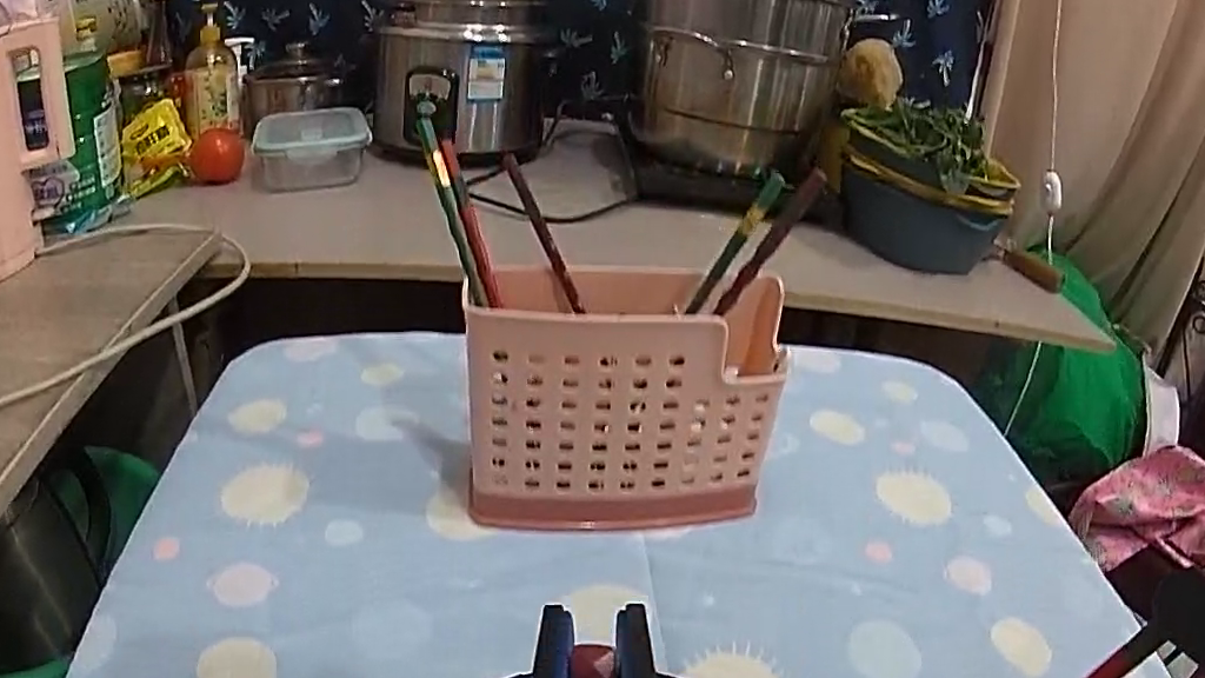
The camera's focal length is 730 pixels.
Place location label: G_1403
(1) Is the pink basket at 621,403 small enough across to fit a 10 centimeters opening?
Solution: no
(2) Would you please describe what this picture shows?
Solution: A pink perforated holder with chopsticks stands on a table with a light blue patterned cover, in front of a counter with cookware and food.
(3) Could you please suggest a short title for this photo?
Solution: Kitchen table and cluttered counter
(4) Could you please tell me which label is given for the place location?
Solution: The label given for the place location is G_1403.
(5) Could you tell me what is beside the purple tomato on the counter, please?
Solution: The tomato is red rather than purple, and a clear container with a lid sits beside it.
